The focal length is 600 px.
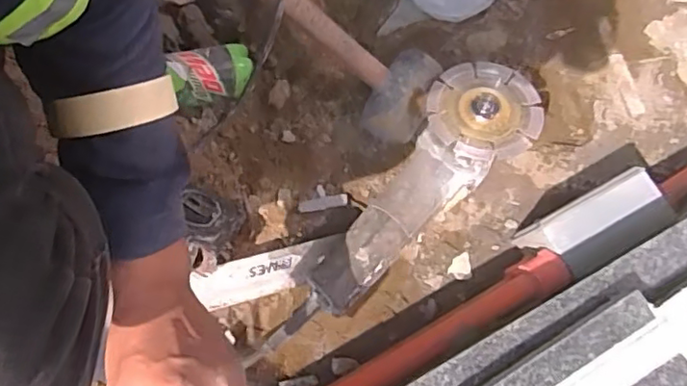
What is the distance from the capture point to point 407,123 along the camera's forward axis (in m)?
0.629

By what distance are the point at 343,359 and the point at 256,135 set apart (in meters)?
0.251

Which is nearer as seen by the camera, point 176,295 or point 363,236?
point 176,295

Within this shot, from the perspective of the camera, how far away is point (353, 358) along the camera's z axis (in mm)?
600

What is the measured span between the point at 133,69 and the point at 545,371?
341 millimetres

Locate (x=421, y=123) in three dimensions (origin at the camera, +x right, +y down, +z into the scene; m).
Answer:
(0.080, -0.075, 0.638)

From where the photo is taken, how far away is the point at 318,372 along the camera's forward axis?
59.7cm

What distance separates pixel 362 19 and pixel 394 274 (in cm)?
28.8

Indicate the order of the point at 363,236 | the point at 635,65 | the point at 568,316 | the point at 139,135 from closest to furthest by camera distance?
the point at 139,135
the point at 568,316
the point at 363,236
the point at 635,65

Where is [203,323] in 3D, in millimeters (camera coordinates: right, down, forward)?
(-93, 85, 393)

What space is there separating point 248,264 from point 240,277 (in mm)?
15

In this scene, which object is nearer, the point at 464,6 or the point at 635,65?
the point at 464,6

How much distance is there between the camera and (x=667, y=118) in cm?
71.6

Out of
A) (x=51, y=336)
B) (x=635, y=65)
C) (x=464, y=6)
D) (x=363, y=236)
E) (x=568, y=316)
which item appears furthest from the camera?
(x=635, y=65)

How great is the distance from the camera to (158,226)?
37.9 centimetres

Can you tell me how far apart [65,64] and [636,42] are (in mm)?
665

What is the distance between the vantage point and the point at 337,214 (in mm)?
642

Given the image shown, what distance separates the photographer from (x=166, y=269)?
0.397 metres

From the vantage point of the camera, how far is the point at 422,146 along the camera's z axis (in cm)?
61.7

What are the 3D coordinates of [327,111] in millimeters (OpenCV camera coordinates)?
(-20, -93, 666)

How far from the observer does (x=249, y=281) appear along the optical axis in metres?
0.585

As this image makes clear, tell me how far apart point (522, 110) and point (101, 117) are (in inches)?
16.36
